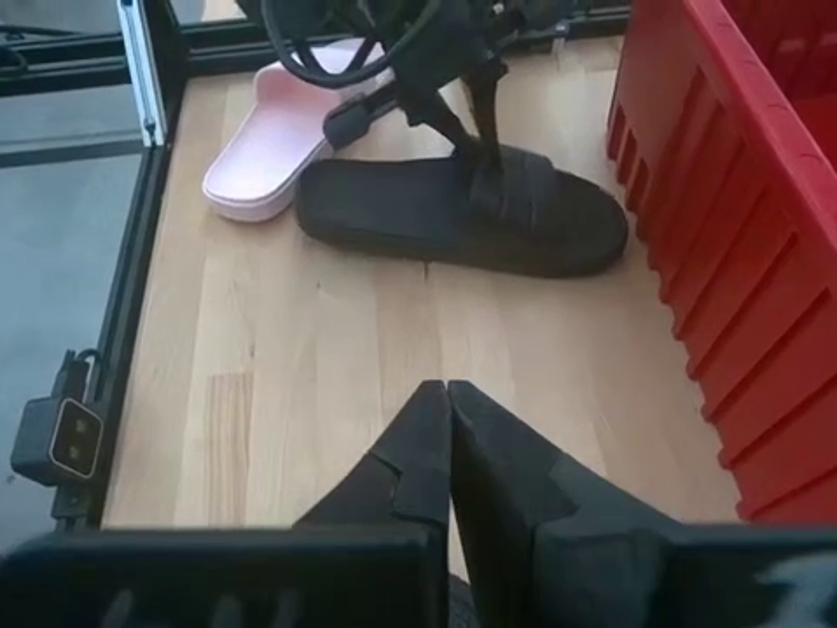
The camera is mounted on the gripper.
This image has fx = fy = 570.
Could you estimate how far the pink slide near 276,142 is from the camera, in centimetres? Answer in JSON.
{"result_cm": 51.1}

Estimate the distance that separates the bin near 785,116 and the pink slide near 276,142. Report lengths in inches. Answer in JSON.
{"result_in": 15.4}

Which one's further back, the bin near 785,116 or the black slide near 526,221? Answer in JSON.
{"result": "black slide"}

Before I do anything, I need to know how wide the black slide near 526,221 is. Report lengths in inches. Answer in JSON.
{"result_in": 2.9}

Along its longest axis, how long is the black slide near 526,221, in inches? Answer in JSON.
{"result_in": 10.5}

